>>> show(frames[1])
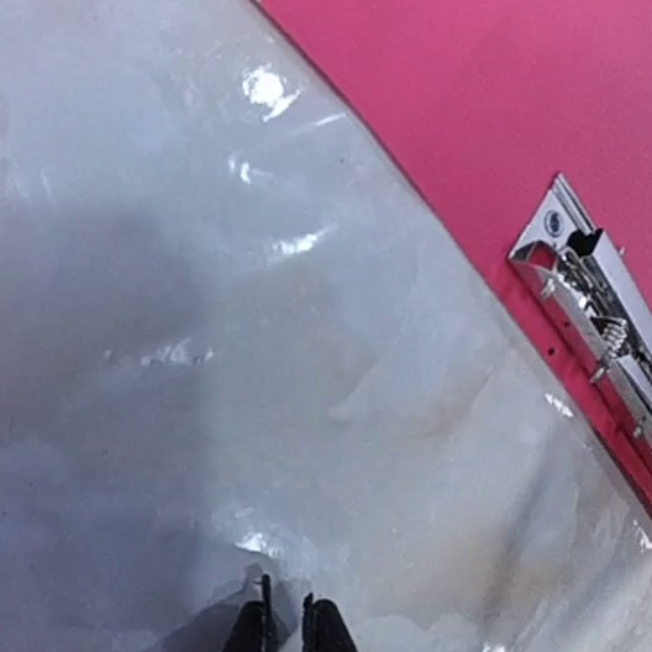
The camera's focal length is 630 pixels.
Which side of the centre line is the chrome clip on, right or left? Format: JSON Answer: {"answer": "right"}
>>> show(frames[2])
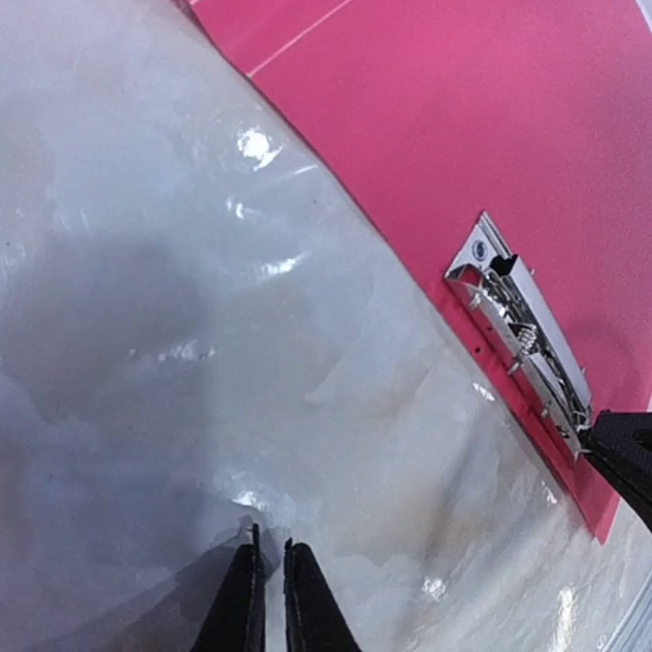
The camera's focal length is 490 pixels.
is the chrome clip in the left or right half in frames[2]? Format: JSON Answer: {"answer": "right"}
